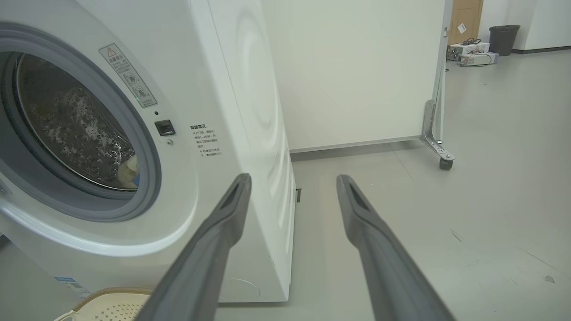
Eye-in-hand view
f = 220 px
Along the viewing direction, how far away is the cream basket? about 47.2 cm
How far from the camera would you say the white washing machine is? about 38.4 cm
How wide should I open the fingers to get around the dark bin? about 25.5 cm
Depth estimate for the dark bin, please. about 222.0 cm
